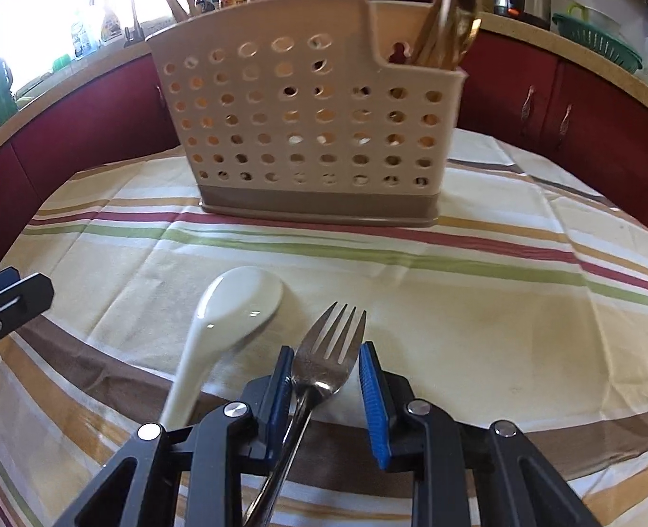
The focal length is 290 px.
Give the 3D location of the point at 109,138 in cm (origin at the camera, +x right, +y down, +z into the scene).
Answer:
(-48.4, -29.4, 47.7)

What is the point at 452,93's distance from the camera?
12.0 centimetres

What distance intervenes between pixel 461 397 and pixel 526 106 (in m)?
0.53

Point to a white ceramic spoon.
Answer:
(235,304)

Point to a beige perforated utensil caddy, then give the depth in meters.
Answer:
(306, 115), 0.141 meters

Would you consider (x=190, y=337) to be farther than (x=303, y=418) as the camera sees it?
Yes

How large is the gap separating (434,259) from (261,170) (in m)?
0.12

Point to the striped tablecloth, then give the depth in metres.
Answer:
(476, 318), 0.137 metres

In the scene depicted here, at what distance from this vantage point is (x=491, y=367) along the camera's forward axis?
0.12 m

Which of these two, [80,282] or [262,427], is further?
[80,282]

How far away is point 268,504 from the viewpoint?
6.7cm

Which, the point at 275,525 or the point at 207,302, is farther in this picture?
the point at 207,302

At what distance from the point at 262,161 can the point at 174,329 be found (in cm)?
11.2

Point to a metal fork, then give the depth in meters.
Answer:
(330,342), 0.125 meters

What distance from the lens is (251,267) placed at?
16.0 cm

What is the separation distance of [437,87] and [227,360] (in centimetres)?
17.2

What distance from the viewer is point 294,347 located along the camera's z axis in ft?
0.44

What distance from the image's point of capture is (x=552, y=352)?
0.383ft

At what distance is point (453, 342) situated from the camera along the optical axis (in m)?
0.13

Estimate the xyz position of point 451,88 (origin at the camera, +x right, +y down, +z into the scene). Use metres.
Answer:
(0.064, -0.090, 0.117)

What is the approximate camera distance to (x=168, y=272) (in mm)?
173
